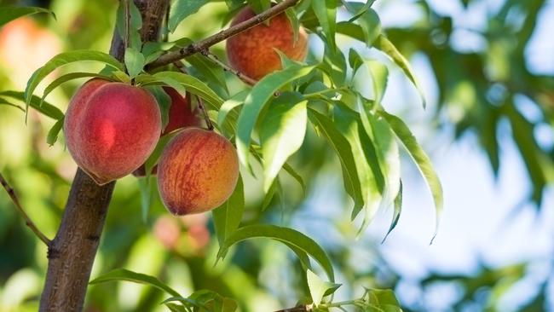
> I'd like to know the width of the red peach at (111, 129).
approx. 6.6 centimetres
> Any idea how wide the thin twig at (198, 98) is?
approx. 0.3 centimetres
> What's the 3D distance the green leaf at (418, 161) to the red peach at (111, 129)?
approx. 21.6 centimetres
